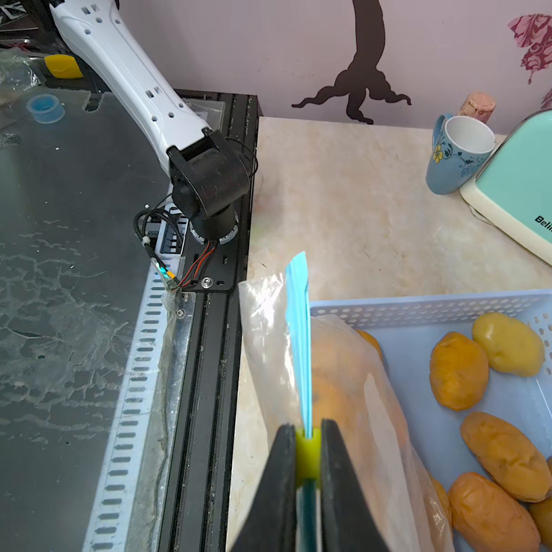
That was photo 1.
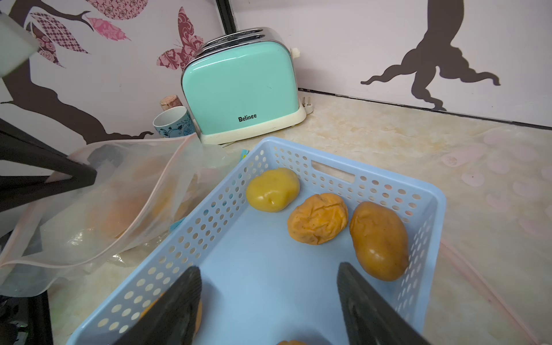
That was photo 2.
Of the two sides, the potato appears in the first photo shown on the right.
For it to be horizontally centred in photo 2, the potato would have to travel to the left.
